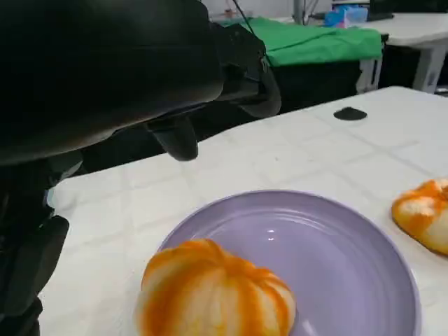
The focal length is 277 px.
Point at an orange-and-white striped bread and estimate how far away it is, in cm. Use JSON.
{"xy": [218, 290], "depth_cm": 16.5}
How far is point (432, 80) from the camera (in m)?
1.02
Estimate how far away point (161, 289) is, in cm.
16.8
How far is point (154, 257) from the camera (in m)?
0.20
